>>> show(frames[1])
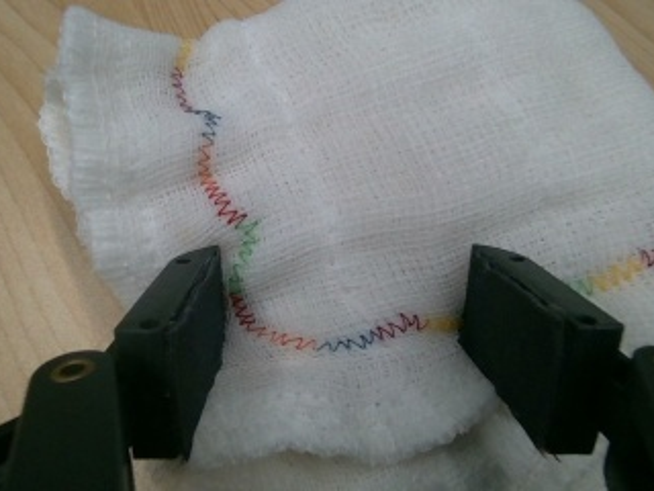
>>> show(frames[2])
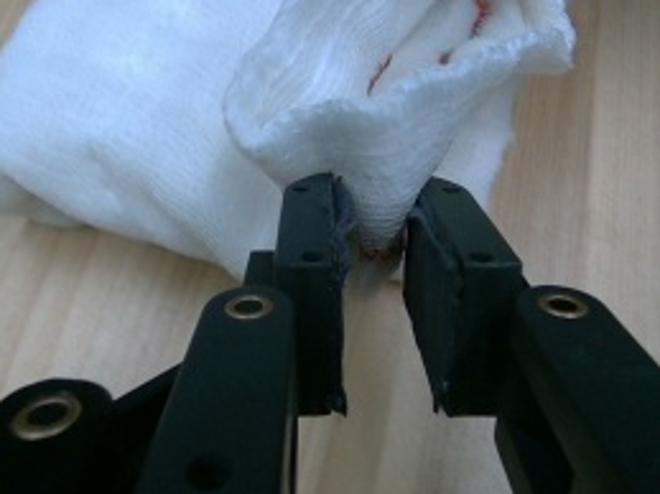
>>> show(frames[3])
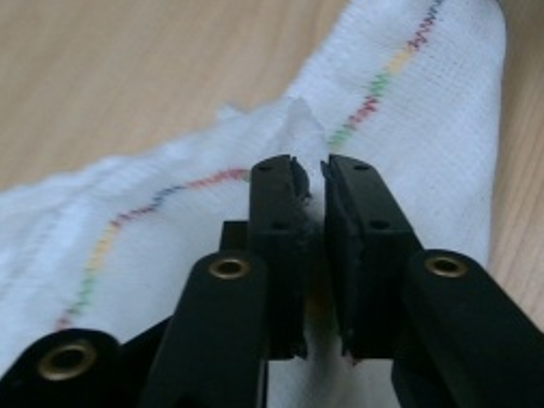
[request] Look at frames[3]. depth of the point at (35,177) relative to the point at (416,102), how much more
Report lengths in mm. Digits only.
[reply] 37
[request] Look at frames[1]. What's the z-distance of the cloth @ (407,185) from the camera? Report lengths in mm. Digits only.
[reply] 100
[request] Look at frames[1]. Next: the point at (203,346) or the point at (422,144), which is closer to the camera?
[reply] point at (203,346)
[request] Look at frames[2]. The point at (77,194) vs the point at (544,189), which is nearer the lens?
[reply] point at (77,194)
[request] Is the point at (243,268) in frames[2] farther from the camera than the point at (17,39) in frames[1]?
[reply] no
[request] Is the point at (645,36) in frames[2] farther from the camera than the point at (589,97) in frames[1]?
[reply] yes
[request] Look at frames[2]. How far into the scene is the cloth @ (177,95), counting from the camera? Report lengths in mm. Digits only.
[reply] 122
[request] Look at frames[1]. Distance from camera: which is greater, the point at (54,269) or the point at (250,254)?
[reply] point at (54,269)
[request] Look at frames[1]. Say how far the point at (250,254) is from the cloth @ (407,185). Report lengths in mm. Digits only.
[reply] 38
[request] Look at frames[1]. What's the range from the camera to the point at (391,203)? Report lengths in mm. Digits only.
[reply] 99
